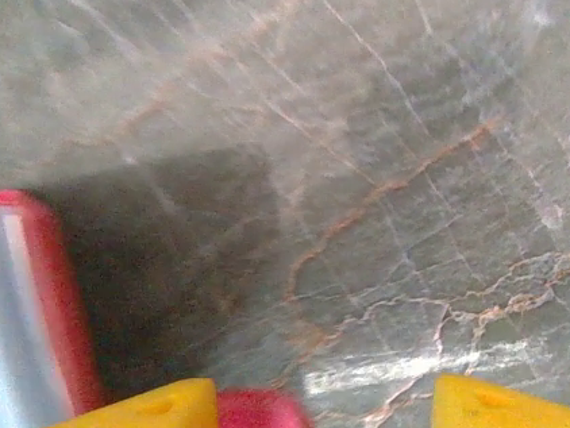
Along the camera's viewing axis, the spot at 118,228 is 14.4 cm out.
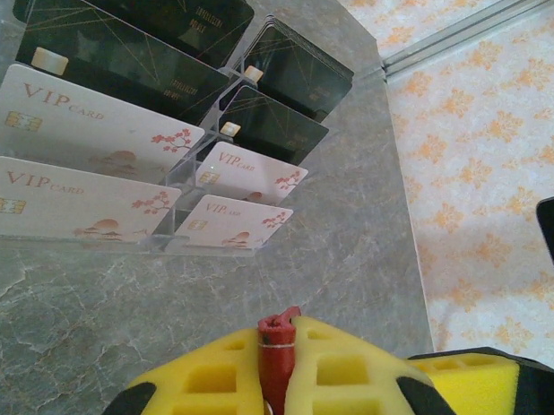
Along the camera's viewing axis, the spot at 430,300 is 67.7 cm out.
